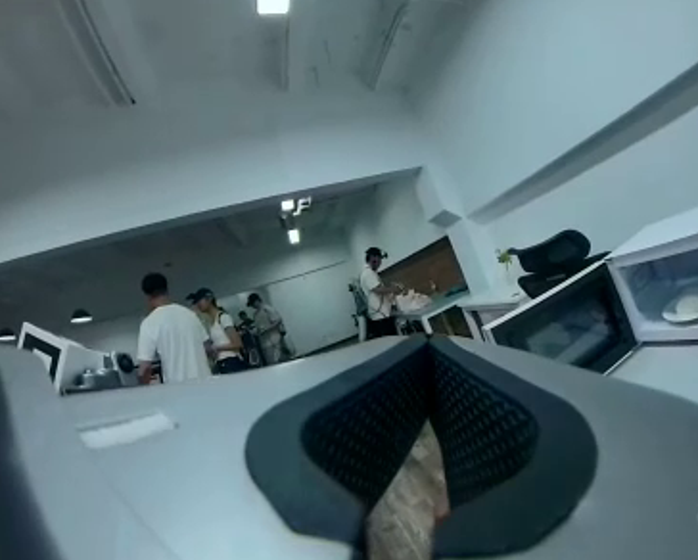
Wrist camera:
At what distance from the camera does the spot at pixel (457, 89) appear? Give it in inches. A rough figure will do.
78 in.
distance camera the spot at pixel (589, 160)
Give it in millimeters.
1257 mm.
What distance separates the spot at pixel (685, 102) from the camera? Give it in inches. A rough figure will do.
23 in.
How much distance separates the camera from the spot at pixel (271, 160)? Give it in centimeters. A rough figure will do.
248 cm.
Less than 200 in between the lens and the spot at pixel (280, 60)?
Yes.
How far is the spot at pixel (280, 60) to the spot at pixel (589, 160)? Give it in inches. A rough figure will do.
112 in.
